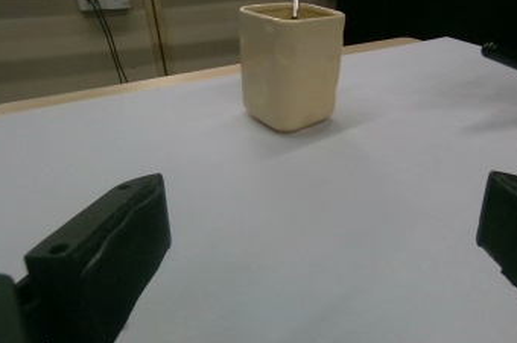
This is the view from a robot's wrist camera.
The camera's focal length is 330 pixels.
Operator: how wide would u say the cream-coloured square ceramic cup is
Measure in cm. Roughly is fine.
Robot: 10 cm
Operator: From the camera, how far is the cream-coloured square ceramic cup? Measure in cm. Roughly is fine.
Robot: 28 cm
